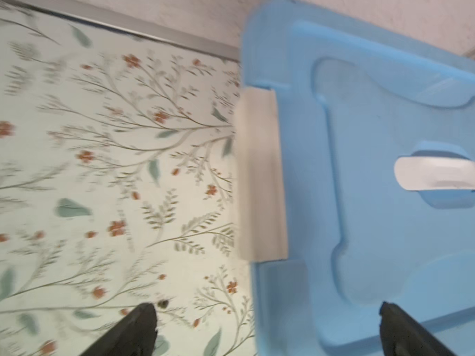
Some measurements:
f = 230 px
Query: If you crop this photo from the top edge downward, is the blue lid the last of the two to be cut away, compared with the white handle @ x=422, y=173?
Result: yes
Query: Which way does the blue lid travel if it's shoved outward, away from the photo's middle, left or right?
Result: right
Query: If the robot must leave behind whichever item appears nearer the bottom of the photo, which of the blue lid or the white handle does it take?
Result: the white handle
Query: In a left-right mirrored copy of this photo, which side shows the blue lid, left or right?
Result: left
